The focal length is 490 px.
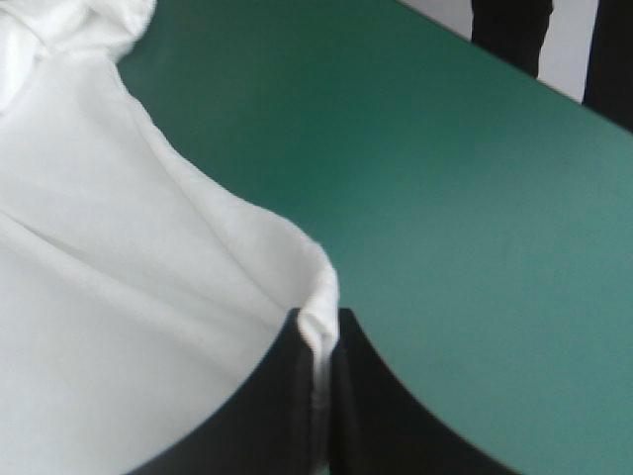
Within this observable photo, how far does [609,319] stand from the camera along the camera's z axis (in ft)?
1.101

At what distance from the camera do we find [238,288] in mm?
324

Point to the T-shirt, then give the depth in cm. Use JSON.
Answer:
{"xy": [318, 315], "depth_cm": 11.3}

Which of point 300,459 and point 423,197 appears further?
point 423,197

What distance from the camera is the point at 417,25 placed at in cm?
41.4

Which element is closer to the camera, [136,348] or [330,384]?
[330,384]

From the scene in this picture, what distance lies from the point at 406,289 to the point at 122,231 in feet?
0.674

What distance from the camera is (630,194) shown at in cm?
36.4

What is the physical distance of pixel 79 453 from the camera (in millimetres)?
308

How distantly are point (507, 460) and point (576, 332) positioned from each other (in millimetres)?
96

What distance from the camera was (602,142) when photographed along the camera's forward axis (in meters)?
0.377

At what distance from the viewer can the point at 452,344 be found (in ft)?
1.085

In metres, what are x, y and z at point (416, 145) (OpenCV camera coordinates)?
(0.078, -0.053, 0.378)

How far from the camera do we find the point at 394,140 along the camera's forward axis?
38.0cm

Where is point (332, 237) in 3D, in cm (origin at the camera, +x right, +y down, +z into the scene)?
(1.3, 1.7, 35.5)

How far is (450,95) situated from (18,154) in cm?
34.2

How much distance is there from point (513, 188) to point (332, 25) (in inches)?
7.87

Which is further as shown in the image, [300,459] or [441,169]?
[441,169]
